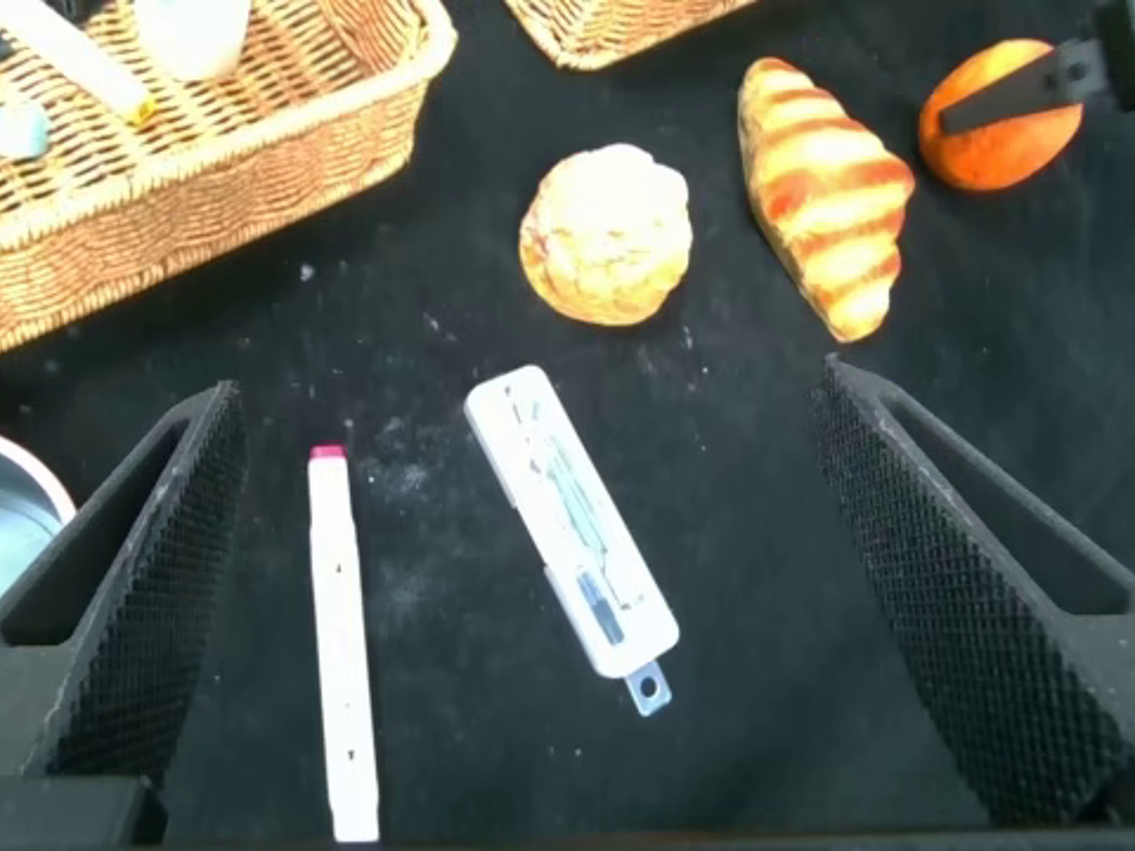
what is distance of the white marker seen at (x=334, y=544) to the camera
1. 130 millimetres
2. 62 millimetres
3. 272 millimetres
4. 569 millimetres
3. 272 millimetres
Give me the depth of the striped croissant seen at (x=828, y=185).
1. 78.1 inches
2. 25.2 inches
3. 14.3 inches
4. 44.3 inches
3. 14.3 inches
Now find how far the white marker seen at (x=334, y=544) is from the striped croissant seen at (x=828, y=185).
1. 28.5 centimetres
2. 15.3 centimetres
1. 28.5 centimetres
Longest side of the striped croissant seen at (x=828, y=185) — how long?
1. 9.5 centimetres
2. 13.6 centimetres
2. 13.6 centimetres
